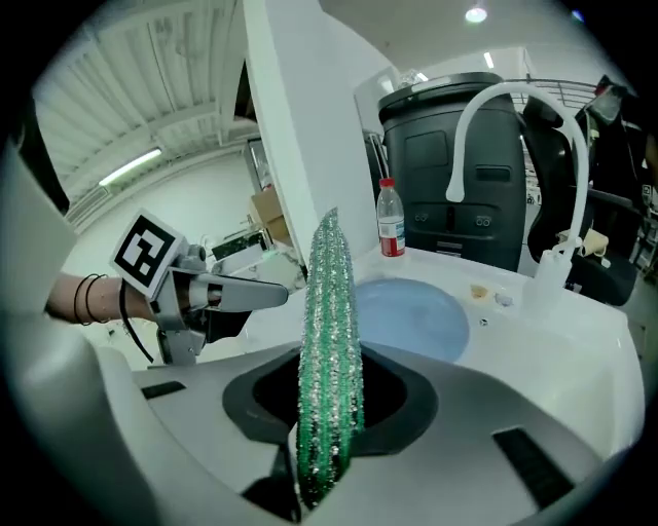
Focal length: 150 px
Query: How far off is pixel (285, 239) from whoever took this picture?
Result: 53.8 inches
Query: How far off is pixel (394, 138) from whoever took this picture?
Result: 19.5 inches
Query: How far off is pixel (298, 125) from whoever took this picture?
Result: 12.2 inches
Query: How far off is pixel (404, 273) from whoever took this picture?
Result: 14.9 inches
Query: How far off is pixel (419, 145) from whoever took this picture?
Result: 17.1 inches
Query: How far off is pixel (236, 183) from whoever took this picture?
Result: 116.4 inches
